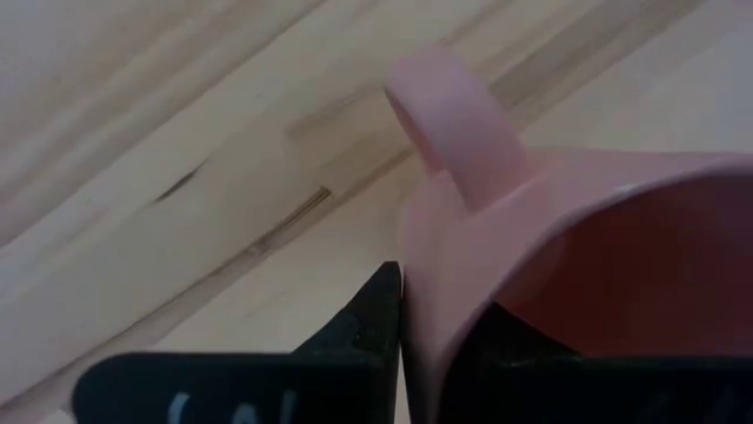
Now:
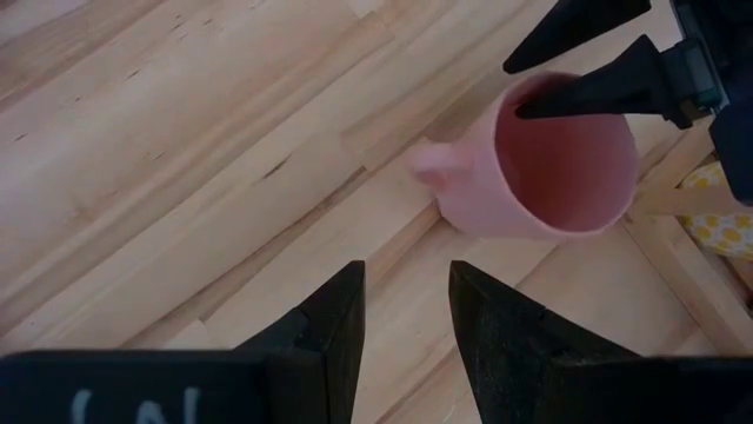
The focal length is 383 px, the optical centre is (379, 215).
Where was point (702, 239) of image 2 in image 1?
out of view
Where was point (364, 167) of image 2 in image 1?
[326, 191]
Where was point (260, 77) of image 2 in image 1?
[144, 19]
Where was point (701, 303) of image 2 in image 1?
out of view
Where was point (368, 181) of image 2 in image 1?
[333, 214]
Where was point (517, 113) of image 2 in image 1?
moved
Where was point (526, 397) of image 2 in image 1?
on the gripper
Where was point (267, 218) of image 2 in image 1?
[164, 266]
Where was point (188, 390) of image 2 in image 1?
on the gripper
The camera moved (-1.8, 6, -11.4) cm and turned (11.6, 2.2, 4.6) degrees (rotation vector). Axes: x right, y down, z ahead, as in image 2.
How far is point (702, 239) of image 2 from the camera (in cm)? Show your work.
Same point in image 1: out of view, so can't triangulate
Depth ~ 28.9 cm
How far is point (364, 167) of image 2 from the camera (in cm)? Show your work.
Same point in image 1: (326, 191)
Lens distortion: small
With the camera's turn undone = (326, 191) rotated by (-11.6, -2.2, -4.6) degrees = (312, 274)
Parallax in y = 274 - 167 = 107 px
Pixels from centre = 274 - 215 = 59 px
Depth = (focal length * move down - pixels from centre * move ahead) / parallax = (383 * 6 - 59 * (-11.4)) / 107 = (2298 - (-672.6)) / 107 = 2970.6 / 107 = 27.8 cm
